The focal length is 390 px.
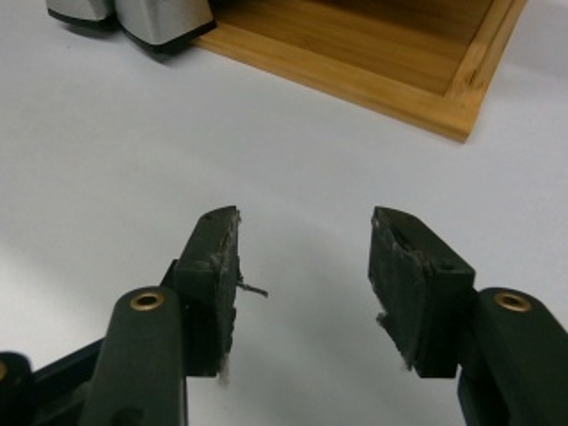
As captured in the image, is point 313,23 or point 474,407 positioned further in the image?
point 313,23

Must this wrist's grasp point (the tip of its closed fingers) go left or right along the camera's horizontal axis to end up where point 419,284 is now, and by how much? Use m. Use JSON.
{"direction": "right", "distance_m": 0.021}

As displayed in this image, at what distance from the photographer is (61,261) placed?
0.177 meters

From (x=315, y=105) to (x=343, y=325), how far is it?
0.433 ft

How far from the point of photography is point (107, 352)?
56mm

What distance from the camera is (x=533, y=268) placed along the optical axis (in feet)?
0.585

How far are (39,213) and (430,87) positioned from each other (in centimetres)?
22.9

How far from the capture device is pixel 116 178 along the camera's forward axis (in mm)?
203

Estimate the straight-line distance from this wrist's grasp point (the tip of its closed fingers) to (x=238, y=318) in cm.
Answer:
6.9

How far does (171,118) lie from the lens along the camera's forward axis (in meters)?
0.226

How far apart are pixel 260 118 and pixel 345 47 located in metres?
0.082

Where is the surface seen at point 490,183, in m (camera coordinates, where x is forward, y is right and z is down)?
(0.203, 0.107, -0.015)

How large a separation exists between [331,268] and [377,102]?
0.106 m

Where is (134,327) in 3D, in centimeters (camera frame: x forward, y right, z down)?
(6.2, -2.4, 1.9)

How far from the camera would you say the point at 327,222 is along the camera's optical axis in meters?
0.190

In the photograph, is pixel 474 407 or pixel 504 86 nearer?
pixel 474 407

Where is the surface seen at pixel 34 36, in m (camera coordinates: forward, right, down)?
(0.270, -0.180, -0.127)

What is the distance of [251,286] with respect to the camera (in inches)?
6.77

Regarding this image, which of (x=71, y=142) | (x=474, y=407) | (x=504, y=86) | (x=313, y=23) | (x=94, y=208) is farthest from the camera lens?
(x=313, y=23)

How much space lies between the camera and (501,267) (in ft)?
0.586

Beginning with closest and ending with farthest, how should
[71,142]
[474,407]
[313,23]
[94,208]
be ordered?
[474,407]
[94,208]
[71,142]
[313,23]

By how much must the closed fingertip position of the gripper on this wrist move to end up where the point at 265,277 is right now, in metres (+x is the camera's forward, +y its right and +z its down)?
(0.062, -0.013, 0.023)

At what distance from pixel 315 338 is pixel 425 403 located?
0.048 metres

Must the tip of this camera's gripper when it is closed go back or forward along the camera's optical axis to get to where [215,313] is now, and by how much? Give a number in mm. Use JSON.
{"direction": "back", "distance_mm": 40}

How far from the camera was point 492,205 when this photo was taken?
19.6 cm

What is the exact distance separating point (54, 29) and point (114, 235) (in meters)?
0.190
